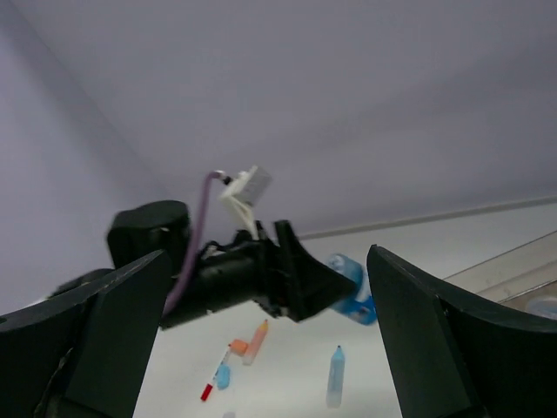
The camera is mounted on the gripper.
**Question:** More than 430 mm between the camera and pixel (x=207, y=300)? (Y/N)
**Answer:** N

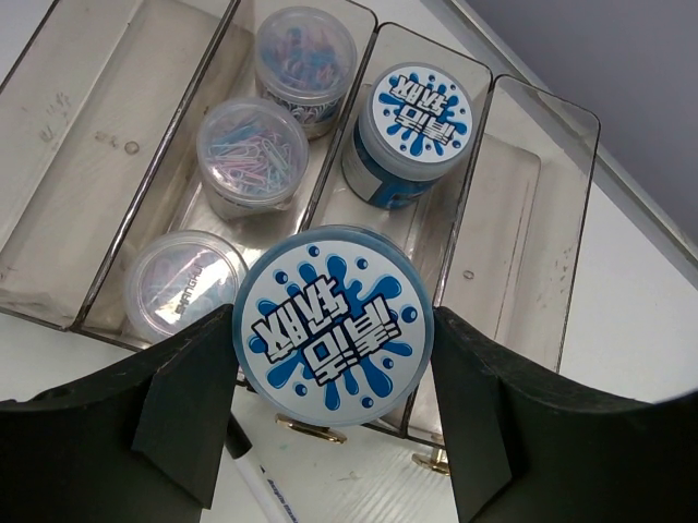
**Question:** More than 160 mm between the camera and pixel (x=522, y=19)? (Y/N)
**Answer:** Y

